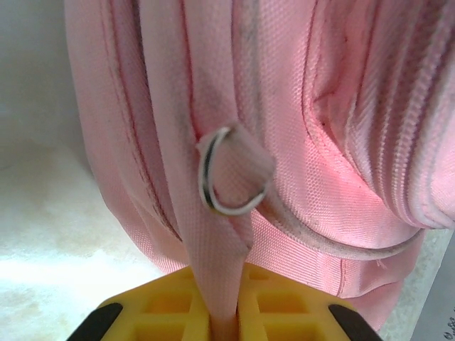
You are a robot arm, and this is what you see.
distance left right from fingers to the pink strap at 213,249? [millimetres]
Answer:
3 mm to the left
